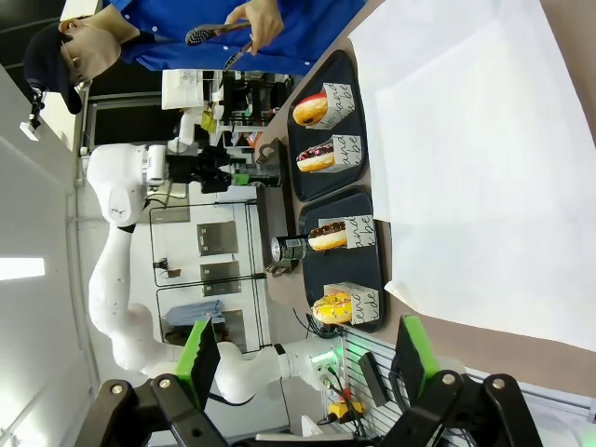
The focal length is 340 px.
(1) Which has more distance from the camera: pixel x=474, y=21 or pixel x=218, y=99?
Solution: pixel x=218, y=99
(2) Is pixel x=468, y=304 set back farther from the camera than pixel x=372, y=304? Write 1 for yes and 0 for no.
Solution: 0
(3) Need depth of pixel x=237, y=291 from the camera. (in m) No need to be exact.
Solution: 4.8
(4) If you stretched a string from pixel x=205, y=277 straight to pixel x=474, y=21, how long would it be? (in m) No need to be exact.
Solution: 4.6
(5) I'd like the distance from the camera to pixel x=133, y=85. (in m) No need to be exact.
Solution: 4.3
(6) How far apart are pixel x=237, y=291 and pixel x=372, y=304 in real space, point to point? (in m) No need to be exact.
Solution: 4.5
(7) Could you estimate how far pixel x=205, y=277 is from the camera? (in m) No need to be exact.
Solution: 4.6
